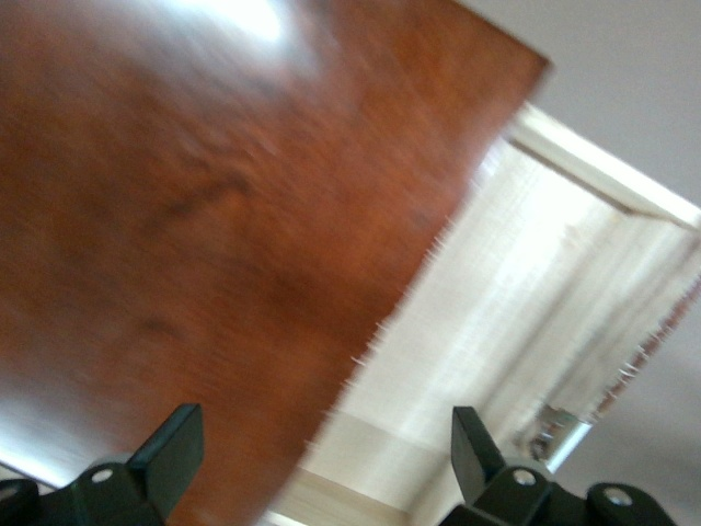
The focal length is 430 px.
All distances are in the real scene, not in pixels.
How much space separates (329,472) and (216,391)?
0.166m

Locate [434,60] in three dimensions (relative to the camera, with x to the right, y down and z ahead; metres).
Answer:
(0.036, -0.092, 0.187)

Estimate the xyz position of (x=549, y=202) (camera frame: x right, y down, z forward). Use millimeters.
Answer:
(134, -45, 291)

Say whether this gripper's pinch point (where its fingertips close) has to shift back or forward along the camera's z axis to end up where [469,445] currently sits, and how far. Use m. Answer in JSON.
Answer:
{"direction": "back", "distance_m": 0.038}

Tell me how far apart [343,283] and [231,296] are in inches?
2.32

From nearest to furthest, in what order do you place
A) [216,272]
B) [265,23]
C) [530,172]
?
[265,23] < [216,272] < [530,172]

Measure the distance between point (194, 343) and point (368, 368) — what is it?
144 millimetres

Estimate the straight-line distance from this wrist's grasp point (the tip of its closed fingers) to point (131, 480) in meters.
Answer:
0.076

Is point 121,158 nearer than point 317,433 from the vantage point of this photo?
Yes

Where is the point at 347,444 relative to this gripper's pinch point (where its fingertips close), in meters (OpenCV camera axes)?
(0.005, 0.082, 0.182)

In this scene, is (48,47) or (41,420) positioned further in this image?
(41,420)

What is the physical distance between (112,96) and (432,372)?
0.270 m

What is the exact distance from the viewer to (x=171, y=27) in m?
0.188

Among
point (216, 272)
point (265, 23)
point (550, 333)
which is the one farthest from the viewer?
point (550, 333)

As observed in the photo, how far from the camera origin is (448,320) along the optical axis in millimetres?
316

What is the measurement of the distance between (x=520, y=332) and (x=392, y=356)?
0.320 feet

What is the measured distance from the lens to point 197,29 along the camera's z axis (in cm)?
18.8

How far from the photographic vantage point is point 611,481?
48.1cm

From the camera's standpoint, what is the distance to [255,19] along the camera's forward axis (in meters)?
0.186

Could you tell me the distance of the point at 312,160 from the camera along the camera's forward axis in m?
0.201

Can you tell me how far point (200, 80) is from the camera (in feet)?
0.634

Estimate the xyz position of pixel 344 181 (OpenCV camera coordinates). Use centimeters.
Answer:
(-0.5, -4.1, 20.3)

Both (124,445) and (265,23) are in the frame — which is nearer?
(265,23)

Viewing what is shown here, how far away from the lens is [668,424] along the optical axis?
1.506ft

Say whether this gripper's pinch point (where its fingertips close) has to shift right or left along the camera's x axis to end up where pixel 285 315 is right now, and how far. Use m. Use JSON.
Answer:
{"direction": "left", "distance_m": 0.026}

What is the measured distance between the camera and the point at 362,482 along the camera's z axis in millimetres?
356

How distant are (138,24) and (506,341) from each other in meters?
0.297
